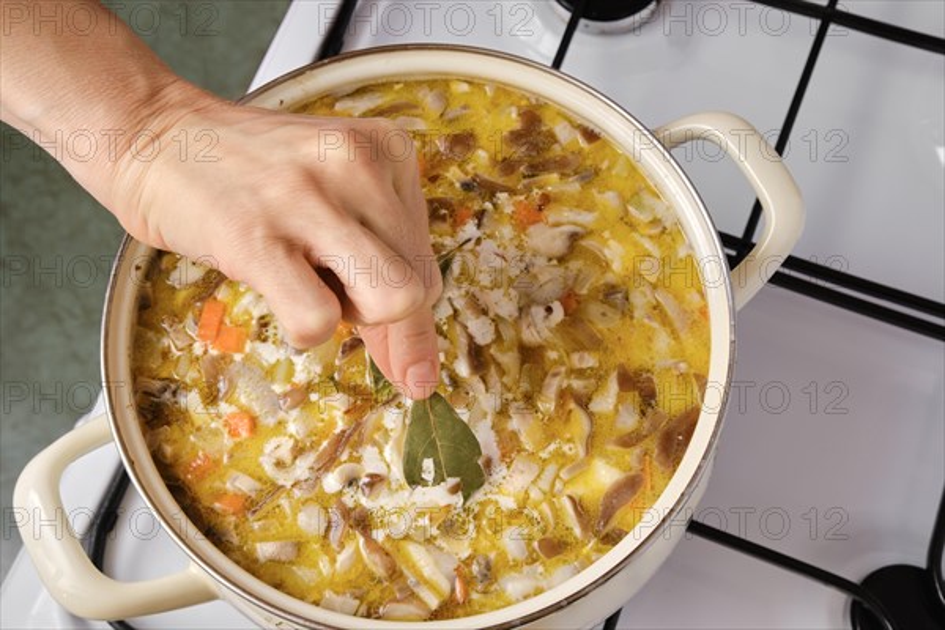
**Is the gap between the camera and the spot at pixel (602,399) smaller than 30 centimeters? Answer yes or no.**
No.

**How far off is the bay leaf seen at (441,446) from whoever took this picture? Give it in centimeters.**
About 61.6 centimeters.

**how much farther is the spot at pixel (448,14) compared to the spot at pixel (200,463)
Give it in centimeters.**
About 17.2 centimeters.

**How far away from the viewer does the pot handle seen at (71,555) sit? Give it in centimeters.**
About 62.3 centimeters.

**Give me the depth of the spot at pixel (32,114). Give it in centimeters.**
About 60.8 centimeters.

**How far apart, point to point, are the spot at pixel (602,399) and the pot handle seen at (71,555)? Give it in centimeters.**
About 21.4 centimeters.

